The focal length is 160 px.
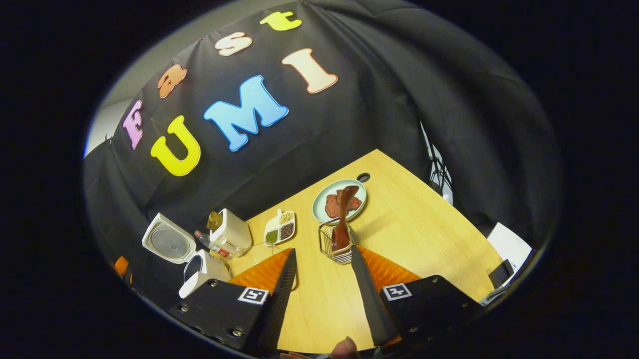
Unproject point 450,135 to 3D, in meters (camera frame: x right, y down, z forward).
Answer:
(0.510, -0.213, 0.453)

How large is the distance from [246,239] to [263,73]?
0.848m

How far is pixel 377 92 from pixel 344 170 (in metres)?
0.452

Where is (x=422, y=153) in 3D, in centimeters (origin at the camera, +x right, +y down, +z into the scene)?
(53.0, -17.5, 70.8)

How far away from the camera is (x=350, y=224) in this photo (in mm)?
456

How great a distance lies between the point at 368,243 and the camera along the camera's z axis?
0.375 m

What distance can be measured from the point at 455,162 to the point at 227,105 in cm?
105.2

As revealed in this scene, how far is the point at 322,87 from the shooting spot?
61.8cm

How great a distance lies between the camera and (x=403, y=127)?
64.9 centimetres

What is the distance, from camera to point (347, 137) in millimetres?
743

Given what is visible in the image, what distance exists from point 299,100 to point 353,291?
815 mm

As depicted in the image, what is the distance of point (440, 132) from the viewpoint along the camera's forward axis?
49.0 centimetres

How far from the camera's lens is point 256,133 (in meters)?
0.681

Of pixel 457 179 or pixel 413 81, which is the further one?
pixel 457 179

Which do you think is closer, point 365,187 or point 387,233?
point 387,233

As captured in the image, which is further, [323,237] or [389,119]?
[389,119]

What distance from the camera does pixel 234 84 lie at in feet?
1.748

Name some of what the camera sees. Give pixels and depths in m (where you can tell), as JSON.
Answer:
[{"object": "plate", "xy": [321, 197], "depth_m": 0.600}, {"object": "divided dish", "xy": [280, 228], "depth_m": 0.585}, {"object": "worktop", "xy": [409, 224], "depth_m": 0.349}, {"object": "holder", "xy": [335, 244], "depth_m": 0.327}, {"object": "spoon", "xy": [343, 219]}]
